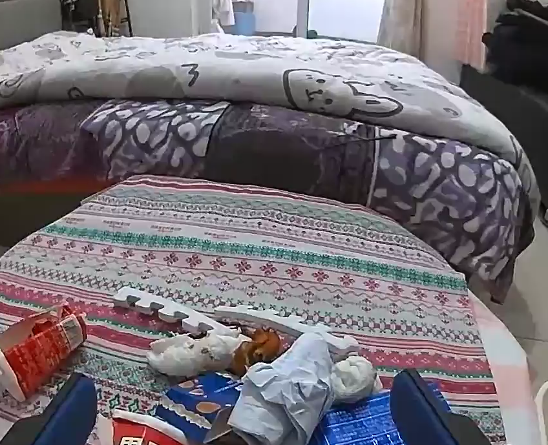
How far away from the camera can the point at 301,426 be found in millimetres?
213

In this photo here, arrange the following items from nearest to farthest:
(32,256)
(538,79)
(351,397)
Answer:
1. (351,397)
2. (32,256)
3. (538,79)

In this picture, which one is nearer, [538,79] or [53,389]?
[53,389]

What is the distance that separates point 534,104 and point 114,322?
159.3 centimetres

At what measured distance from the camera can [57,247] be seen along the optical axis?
0.465 m

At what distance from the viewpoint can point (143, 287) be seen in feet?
1.351

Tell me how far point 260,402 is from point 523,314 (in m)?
0.849

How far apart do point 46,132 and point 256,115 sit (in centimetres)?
43.5

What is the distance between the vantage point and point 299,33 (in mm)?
2567

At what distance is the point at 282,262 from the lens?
1.470 ft

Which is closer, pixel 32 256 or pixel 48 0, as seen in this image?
pixel 32 256

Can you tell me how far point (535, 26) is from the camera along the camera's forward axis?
1394 mm

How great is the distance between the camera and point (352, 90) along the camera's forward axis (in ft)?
2.249

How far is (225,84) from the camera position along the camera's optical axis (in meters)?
0.719

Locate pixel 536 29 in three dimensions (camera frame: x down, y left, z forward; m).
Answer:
(-0.936, -1.226, 1.396)

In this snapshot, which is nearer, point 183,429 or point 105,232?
point 183,429

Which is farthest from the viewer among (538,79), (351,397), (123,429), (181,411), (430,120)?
(538,79)

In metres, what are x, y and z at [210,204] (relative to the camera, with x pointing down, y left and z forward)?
(-0.027, 0.091, 0.567)

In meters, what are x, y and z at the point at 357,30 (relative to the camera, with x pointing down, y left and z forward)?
(-1.339, -0.588, 2.486)

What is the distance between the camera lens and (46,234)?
1.596 feet

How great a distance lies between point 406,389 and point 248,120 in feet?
2.010

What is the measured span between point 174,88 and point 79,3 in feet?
6.646

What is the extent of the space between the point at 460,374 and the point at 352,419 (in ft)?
0.474
